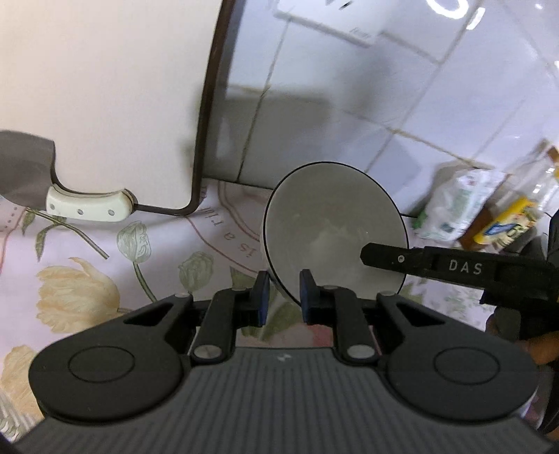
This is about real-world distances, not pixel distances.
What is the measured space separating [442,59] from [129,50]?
0.907ft

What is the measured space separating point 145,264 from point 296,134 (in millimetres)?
205

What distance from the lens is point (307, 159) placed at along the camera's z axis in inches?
11.82

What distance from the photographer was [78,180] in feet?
0.70

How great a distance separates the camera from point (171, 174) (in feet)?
0.74

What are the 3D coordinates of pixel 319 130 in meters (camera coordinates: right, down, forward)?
(0.040, -0.091, 0.266)

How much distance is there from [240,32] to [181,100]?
0.08 metres

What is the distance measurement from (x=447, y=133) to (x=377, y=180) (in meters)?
0.12

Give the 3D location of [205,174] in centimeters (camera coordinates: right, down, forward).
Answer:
(-9.4, -5.1, 30.7)

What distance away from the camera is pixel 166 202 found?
250mm

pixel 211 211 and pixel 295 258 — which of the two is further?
pixel 211 211

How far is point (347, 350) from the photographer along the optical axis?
0.06m

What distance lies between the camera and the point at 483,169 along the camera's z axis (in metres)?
0.29

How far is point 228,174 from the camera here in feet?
1.02

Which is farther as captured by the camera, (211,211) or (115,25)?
(211,211)

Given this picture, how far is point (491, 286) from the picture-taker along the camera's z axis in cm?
9.7

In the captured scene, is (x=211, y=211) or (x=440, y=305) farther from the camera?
(x=440, y=305)

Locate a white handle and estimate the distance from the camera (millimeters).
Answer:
(87, 208), 214 millimeters
